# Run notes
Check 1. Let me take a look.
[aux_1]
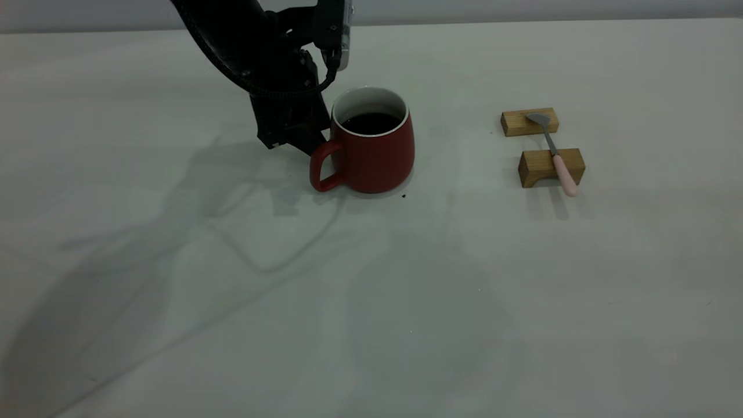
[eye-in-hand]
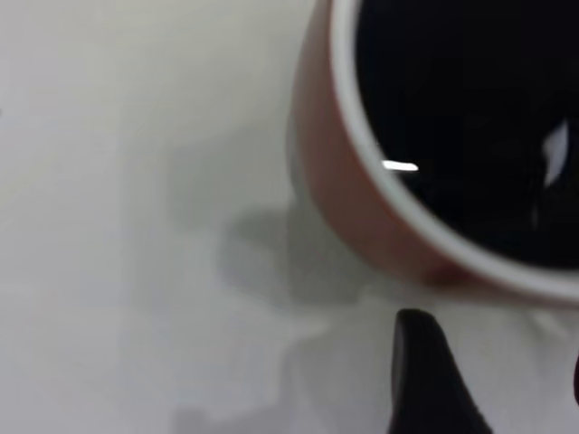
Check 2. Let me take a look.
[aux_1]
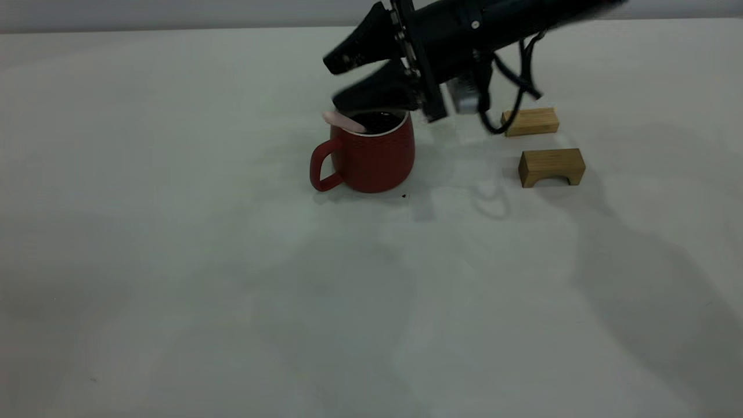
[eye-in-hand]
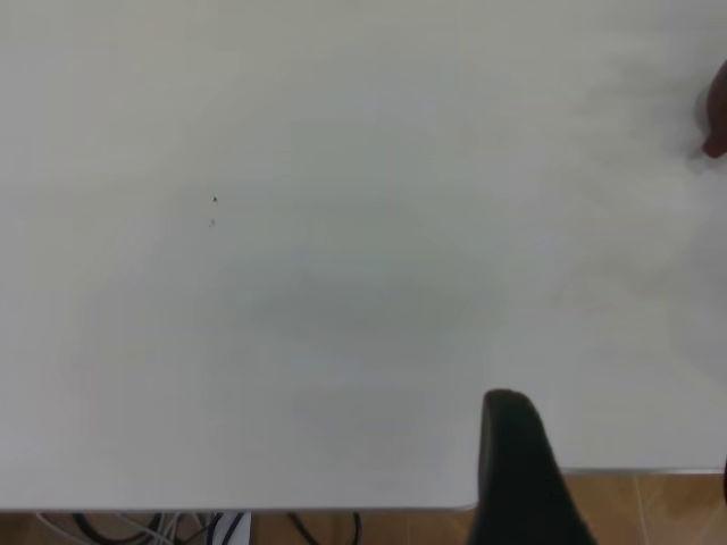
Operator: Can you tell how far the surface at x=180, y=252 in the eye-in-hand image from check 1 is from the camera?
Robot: roughly 185 mm
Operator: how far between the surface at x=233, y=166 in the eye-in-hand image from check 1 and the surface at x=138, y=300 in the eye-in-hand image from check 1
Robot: roughly 55 mm
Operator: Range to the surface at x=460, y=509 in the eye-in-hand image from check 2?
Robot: roughly 461 mm
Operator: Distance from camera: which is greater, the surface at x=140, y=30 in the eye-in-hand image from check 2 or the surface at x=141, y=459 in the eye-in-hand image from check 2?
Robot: the surface at x=140, y=30 in the eye-in-hand image from check 2
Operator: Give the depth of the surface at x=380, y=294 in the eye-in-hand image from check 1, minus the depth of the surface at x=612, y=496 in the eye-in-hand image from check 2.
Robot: -1360 mm
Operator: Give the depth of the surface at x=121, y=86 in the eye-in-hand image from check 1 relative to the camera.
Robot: roughly 185 mm
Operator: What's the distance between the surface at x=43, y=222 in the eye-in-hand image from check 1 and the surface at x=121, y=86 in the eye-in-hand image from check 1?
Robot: roughly 53 mm
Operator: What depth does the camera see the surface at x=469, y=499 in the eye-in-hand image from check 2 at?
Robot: roughly 461 mm
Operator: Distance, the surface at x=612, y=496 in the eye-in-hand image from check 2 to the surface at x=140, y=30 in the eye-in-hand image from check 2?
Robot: roughly 1363 mm
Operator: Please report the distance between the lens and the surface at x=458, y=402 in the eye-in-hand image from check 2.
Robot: roughly 487 mm
